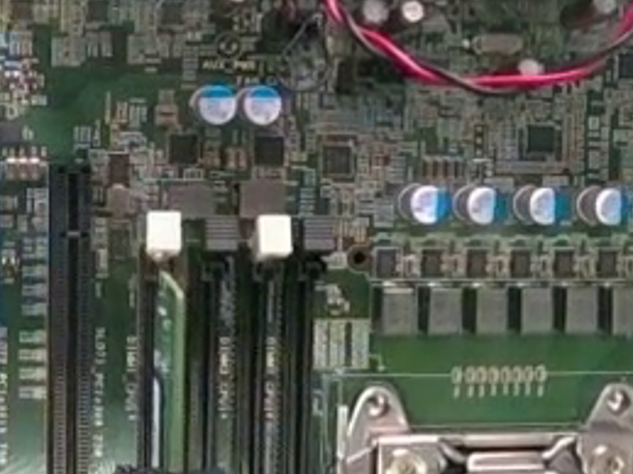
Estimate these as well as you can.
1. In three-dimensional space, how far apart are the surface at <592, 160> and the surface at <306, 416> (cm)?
9 cm
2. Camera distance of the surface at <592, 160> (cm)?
23 cm
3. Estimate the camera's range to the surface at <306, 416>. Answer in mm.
215 mm
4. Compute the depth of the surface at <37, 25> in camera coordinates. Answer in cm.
19 cm
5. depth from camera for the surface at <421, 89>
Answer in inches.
9 in
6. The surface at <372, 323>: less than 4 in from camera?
no
